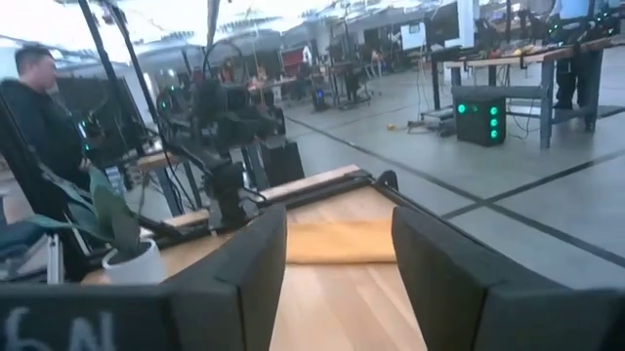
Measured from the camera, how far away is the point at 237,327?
0.06 metres

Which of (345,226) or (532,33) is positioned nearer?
(345,226)

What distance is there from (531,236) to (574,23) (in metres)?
2.76

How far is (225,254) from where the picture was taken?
0.231 feet

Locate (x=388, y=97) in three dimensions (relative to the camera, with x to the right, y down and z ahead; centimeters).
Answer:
(141.7, -146.3, 582.0)

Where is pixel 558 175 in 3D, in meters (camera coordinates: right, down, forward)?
(2.327, -0.012, 2.950)

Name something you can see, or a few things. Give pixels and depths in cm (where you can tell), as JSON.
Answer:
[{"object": "tan board", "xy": [341, 240], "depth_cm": 61.5}, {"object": "white pot", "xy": [132, 265], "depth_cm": 57.1}, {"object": "person", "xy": [35, 107]}]

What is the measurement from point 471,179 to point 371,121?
2.67 metres

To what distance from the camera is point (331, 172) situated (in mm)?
1040

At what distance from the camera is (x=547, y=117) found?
3.49 meters

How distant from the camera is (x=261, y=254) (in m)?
0.07

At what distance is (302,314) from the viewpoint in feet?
1.54

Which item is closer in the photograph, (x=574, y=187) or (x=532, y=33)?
(x=574, y=187)

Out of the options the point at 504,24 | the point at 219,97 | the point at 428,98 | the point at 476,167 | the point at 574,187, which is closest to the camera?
the point at 219,97

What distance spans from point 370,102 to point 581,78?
3.08 metres

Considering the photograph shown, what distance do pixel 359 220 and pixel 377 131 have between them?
15.783ft

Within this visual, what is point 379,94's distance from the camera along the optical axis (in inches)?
230.20

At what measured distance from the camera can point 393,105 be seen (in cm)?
579.8
